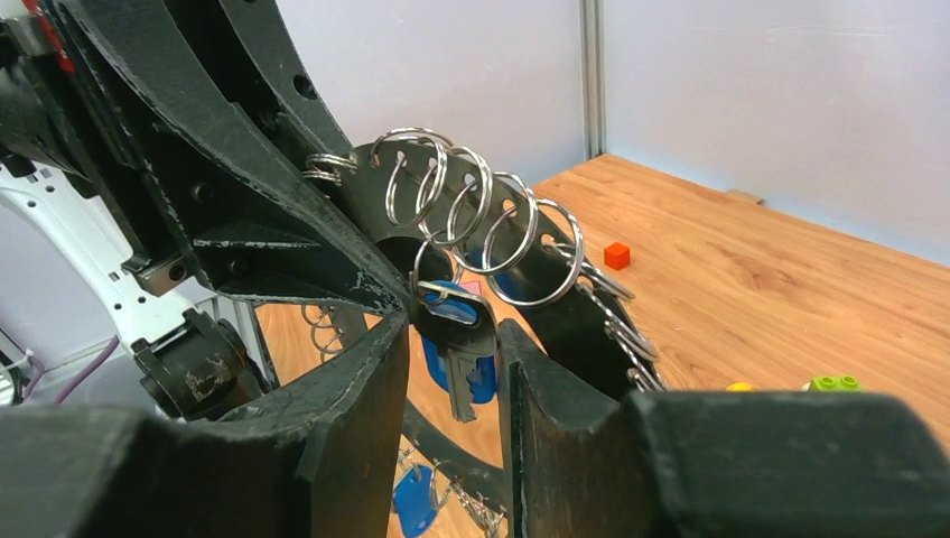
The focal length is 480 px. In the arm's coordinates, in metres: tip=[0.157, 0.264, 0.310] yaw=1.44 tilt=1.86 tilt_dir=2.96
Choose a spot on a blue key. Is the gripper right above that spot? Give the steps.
Blue key: pixel (483, 383)
Spot straight below the gripper: (451, 324)
Error right in the picture ~ 0.007 m
Error up in the picture ~ -0.008 m
Picture right, in the arm's axes = (cos(yaw), sin(yaw)) = (cos(1.44), sin(1.44)) = (0.130, 0.991)
Picture up, in the arm's axes = (-sin(yaw), cos(yaw)) = (-0.991, 0.130)
Move = error right * picture right + error up * picture up = 0.007 * (0.130, 0.991) + (-0.008) * (-0.991, 0.130) = (0.009, 0.006) m
Target = tip + move = (0.157, 0.264) + (0.009, 0.006) = (0.166, 0.270) m
Distance to move = sqrt(0.009**2 + 0.006**2) = 0.011 m
Lined up (within 0.02 m)? 0.011 < 0.02, so yes
